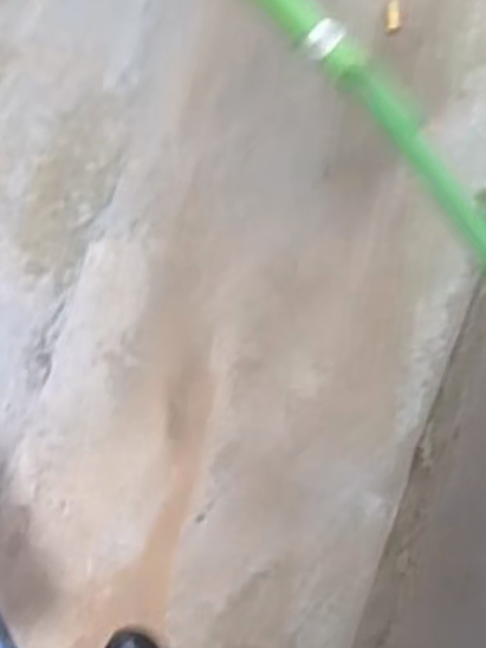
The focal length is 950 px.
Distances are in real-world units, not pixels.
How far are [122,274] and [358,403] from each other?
0.290 m

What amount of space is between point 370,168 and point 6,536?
552mm

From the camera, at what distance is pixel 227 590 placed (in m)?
1.010

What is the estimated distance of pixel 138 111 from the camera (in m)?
1.028

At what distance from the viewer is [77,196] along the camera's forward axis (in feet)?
3.336

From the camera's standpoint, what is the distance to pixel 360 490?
3.335 ft

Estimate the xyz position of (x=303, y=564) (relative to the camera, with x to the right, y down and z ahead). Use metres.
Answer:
(0.066, 0.262, 1.015)

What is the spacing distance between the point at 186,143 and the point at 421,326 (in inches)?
12.69

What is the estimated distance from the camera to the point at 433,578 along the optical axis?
0.857m

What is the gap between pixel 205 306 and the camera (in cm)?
102.6

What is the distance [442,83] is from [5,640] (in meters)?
0.736

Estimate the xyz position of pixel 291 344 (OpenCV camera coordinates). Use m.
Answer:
(0.053, 0.023, 1.027)

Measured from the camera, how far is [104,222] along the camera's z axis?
1.022 meters

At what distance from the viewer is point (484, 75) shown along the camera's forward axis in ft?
3.451

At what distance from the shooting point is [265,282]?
1029 mm

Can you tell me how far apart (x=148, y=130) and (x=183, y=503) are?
40.2cm

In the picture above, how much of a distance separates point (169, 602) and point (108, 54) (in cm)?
58.6

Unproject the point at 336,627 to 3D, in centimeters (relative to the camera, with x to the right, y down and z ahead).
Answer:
(10.2, 33.0, 101.0)
